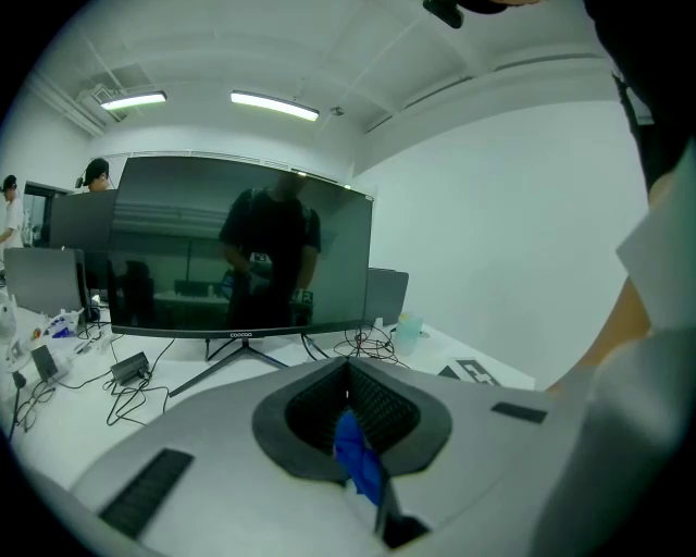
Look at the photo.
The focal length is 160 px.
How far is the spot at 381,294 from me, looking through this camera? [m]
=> 0.631 meters.
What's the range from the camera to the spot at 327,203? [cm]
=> 36.4 centimeters.
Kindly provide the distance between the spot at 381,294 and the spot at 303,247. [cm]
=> 38.6 centimeters.
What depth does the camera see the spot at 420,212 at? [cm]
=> 155.5 centimeters.
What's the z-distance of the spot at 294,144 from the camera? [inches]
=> 87.1 inches.
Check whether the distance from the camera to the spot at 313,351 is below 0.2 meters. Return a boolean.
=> False
